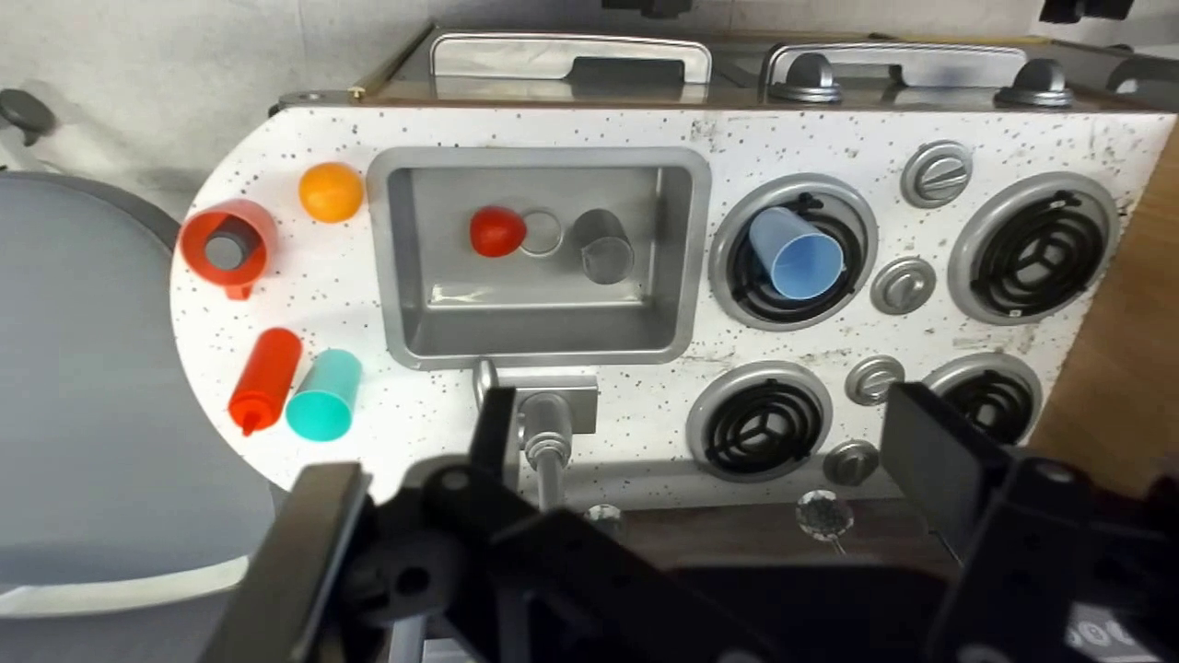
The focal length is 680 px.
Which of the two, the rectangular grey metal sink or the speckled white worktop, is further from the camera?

the speckled white worktop

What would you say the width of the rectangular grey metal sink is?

It's about 24.9 cm across.

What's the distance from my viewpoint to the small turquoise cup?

It's 48.9 cm away.

